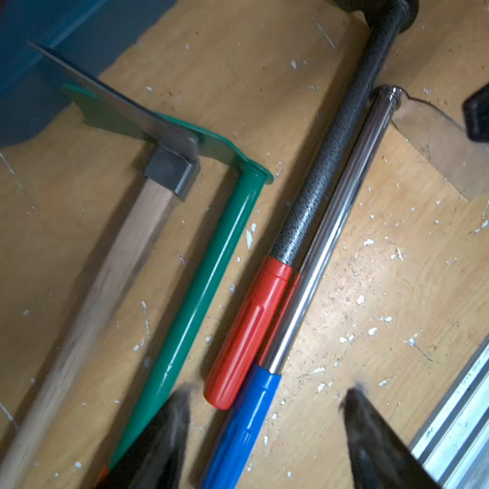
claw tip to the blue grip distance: 0.134 m
